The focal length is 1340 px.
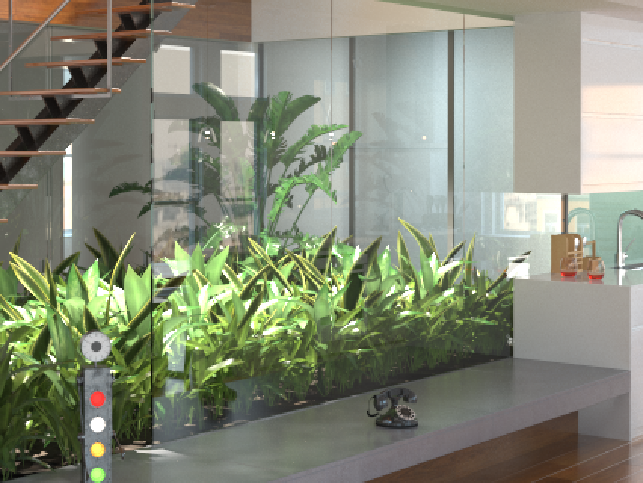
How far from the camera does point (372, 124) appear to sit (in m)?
6.38

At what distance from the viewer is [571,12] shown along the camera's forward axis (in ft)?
23.8

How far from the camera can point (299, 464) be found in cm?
499

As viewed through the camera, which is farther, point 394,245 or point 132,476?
point 394,245

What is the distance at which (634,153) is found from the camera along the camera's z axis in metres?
7.86

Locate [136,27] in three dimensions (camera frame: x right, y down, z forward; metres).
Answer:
(-1.06, -1.23, 7.61)

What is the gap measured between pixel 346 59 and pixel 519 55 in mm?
1612

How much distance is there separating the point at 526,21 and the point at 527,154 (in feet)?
2.40

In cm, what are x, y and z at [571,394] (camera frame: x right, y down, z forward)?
(120, 73, 663)

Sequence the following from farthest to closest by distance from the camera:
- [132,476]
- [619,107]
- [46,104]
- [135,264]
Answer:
[135,264] > [619,107] > [46,104] > [132,476]

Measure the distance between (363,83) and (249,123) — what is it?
873mm

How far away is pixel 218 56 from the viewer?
214 inches

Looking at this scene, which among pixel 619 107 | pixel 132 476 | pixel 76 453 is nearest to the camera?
pixel 132 476

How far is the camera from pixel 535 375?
23.0ft

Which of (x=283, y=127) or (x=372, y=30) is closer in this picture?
(x=283, y=127)

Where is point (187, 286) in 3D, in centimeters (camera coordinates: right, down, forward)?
(-54, 18, 536)

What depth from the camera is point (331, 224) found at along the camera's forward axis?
6144mm

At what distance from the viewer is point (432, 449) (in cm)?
560

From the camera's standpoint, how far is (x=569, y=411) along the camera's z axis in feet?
21.7

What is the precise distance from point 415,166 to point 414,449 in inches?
67.8

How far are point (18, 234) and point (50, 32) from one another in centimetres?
123

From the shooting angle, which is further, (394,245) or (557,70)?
(557,70)

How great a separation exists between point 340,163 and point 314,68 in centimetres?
47
